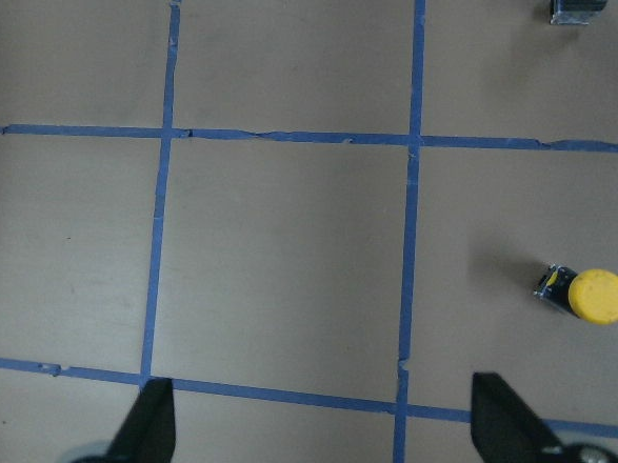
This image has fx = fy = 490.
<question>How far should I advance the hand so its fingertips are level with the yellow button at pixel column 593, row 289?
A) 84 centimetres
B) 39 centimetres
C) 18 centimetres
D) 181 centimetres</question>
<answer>C</answer>
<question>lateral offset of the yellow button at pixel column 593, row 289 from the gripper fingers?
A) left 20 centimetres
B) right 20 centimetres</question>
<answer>B</answer>
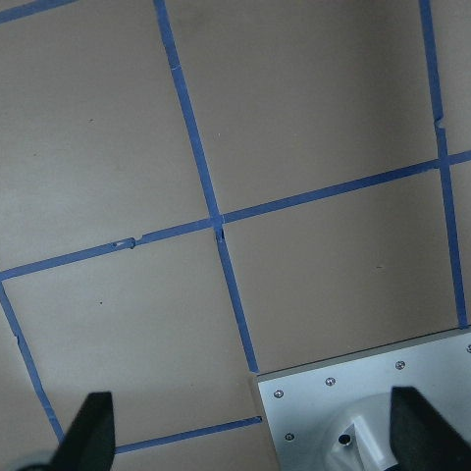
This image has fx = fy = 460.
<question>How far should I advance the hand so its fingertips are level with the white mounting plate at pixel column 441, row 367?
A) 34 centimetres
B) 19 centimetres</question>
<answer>A</answer>
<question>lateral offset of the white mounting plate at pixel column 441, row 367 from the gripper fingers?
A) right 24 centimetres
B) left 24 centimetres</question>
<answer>A</answer>
